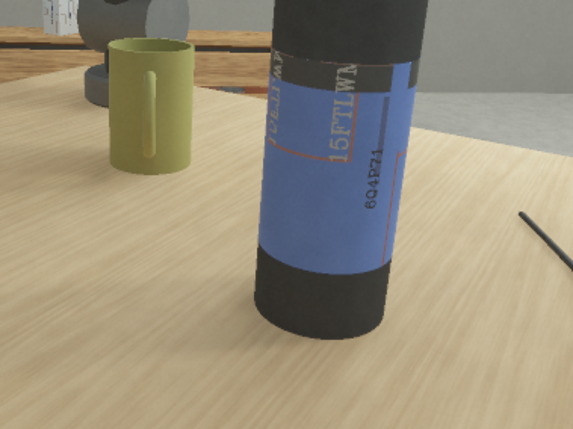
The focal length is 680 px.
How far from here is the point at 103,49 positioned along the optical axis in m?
0.775

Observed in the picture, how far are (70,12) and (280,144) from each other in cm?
168.6

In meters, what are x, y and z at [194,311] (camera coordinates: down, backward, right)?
(0.055, -0.391, -0.053)

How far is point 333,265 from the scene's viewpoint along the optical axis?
1.182ft

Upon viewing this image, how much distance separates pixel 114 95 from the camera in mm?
566

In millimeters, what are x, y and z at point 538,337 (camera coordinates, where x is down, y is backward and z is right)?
(67, -402, 138)

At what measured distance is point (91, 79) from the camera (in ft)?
2.504

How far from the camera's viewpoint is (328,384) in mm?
344

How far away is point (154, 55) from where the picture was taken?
54.1 centimetres

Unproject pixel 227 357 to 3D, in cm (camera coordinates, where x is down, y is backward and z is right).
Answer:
(7.3, -35.5, -3.1)

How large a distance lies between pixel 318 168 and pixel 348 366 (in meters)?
0.102

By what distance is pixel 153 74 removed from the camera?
53.3 cm

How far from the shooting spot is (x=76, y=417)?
0.303 meters

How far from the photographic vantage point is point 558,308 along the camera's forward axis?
434 millimetres
